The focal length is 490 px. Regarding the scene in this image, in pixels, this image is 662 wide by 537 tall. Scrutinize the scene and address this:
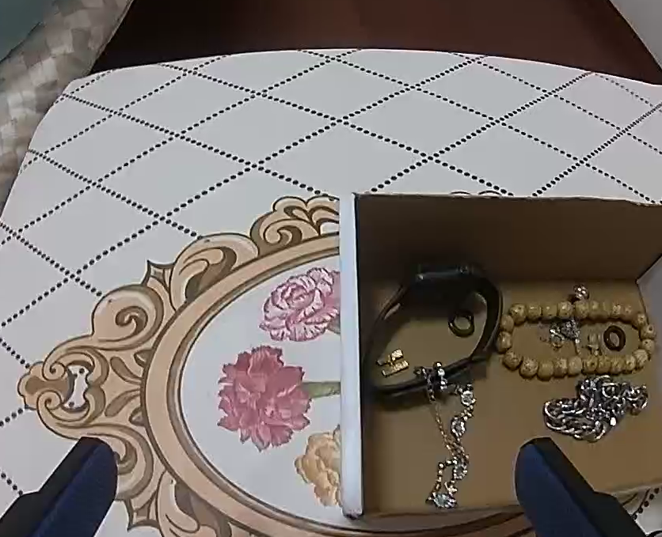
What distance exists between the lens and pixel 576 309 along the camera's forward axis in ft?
0.734

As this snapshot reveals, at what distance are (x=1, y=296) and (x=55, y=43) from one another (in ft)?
0.928

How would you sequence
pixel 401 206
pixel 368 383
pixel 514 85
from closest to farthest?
pixel 401 206 < pixel 368 383 < pixel 514 85

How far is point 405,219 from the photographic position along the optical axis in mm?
197

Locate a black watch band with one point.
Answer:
[424, 328]

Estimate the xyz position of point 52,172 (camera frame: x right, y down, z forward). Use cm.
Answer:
(-19.0, -6.9, 29.1)

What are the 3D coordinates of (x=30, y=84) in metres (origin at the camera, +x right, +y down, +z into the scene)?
(-0.265, -0.170, 0.352)

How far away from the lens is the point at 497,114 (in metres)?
0.308

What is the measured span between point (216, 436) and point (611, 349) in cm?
20.5

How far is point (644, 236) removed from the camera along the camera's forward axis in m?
0.204

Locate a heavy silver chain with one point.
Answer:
[595, 407]

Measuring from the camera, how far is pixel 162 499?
195mm

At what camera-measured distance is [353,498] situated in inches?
5.21

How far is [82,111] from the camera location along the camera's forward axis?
0.321 metres

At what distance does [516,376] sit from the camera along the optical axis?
0.720 feet

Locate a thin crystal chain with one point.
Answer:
[452, 443]

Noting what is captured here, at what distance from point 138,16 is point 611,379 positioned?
138.6 centimetres

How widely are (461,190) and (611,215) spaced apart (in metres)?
0.099

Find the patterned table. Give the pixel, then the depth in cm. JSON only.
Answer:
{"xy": [230, 142], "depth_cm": 29.6}

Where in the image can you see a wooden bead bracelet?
(575, 368)

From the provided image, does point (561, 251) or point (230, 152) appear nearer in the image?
point (561, 251)

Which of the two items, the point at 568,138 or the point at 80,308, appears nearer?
the point at 80,308
